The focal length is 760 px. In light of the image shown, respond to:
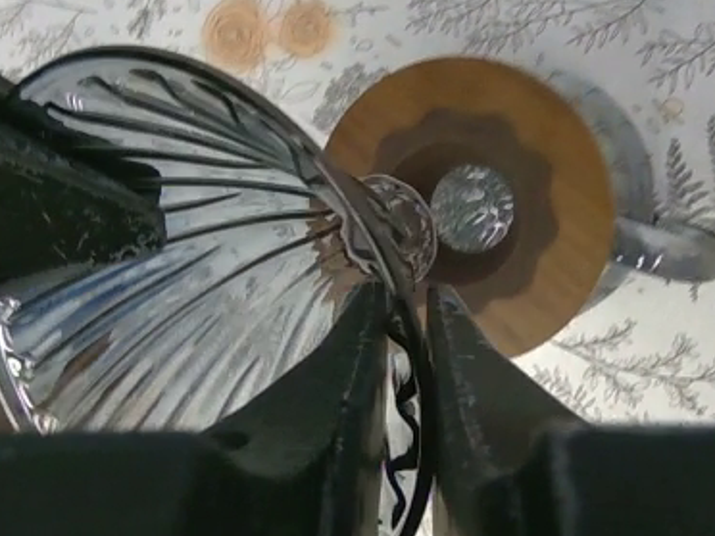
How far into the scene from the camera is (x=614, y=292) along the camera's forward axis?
1.068 feet

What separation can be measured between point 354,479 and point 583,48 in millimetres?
280

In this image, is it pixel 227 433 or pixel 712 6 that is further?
pixel 712 6

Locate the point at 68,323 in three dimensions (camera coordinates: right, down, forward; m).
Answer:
(-0.064, 0.012, 0.173)

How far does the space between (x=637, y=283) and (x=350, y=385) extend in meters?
0.26

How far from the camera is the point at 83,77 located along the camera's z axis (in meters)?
0.14

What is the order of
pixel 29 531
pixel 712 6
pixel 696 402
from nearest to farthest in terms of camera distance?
1. pixel 29 531
2. pixel 712 6
3. pixel 696 402

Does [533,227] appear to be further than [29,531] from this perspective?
Yes

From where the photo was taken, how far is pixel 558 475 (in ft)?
0.12

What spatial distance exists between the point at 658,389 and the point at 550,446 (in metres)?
0.31

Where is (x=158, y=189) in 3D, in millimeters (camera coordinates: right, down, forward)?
(-43, -17, 166)

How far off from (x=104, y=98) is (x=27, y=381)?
67 mm

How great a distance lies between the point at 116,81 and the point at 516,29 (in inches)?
9.05

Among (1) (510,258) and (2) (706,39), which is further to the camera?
(2) (706,39)

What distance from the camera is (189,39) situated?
39.8cm

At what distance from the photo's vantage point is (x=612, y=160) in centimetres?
31.8

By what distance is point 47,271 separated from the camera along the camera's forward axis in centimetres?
15.6

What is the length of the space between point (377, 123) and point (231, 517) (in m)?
0.21

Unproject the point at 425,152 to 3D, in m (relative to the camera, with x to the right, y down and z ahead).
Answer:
(0.022, -0.038, 0.244)

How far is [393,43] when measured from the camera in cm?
35.2

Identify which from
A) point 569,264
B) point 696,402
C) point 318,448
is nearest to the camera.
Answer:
point 318,448

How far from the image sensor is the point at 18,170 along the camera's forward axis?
138 mm

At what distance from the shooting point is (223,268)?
178mm
